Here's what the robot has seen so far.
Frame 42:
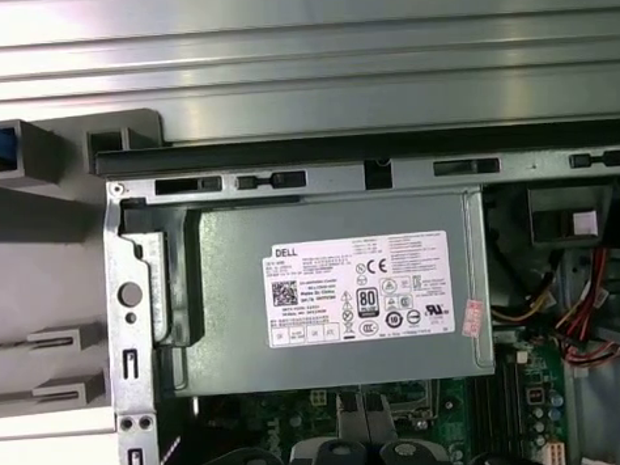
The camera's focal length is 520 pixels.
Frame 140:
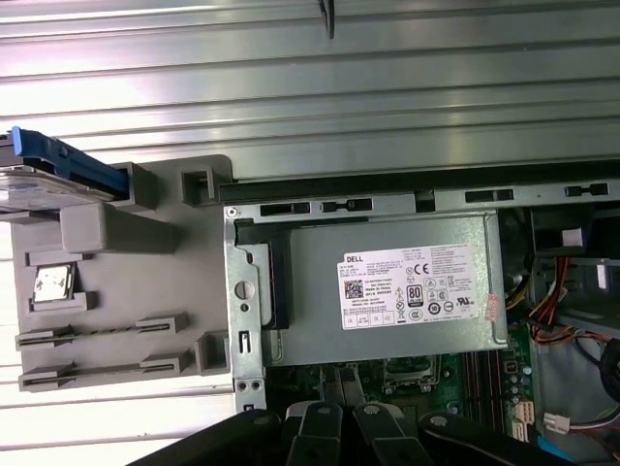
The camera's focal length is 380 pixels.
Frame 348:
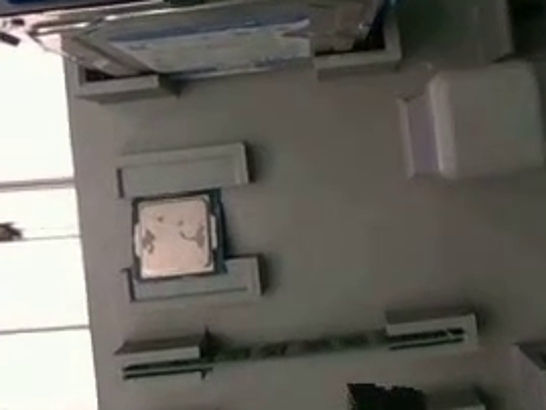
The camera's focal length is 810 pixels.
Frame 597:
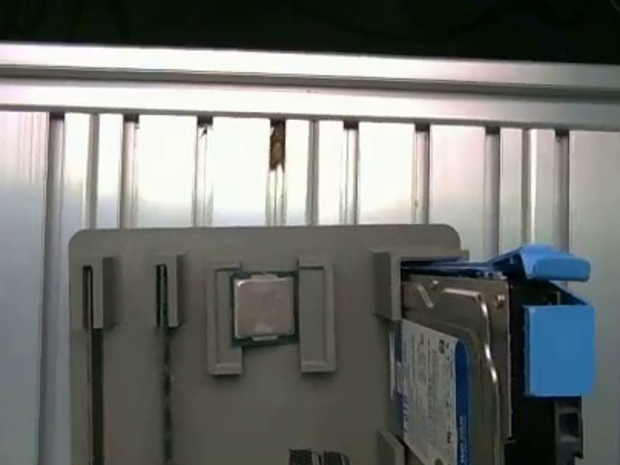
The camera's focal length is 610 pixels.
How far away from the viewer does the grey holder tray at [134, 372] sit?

About 312 mm.

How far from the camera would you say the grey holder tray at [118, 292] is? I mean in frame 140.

About 365 mm.

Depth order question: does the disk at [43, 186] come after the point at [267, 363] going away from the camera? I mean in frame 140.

Yes.

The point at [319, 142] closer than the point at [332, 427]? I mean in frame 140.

No.

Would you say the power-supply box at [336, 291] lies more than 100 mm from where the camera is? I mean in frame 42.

Yes.

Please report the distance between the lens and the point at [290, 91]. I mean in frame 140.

About 381 mm.

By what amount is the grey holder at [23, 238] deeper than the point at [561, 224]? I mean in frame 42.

About 77 mm.

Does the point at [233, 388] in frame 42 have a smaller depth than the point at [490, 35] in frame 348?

Yes.

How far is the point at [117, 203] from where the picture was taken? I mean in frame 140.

About 331 mm.

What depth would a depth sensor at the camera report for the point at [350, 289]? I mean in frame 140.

About 215 mm.

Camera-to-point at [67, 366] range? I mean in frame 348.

About 362 mm.

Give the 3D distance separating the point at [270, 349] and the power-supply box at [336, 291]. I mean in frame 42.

About 36 mm.

